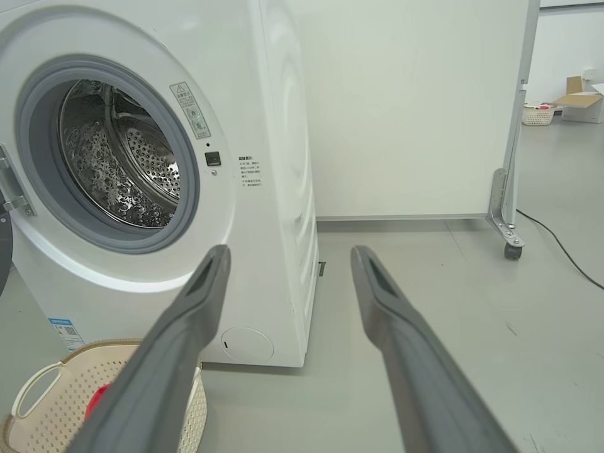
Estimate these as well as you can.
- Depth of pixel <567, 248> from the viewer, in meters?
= 1.003
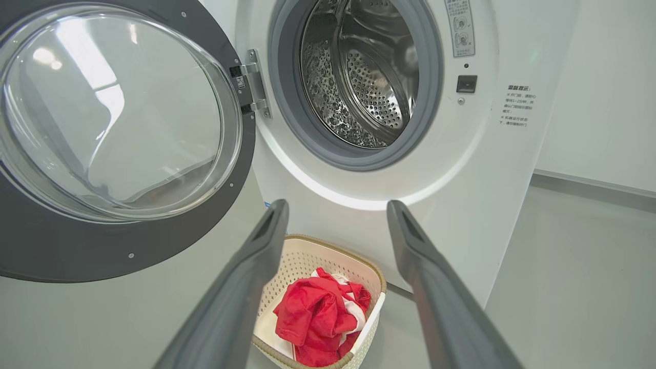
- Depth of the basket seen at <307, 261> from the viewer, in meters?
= 0.623
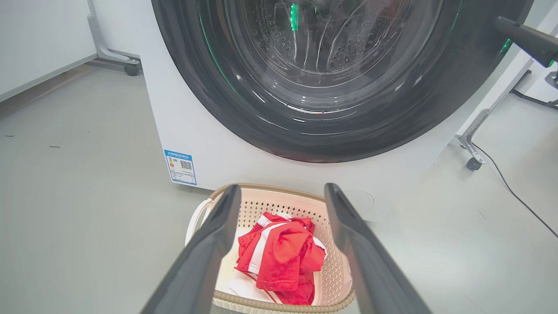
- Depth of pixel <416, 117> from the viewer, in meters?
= 0.346
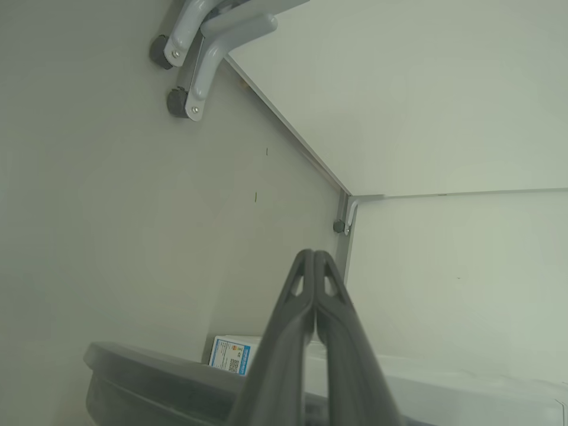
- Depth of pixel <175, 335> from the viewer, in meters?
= 0.569
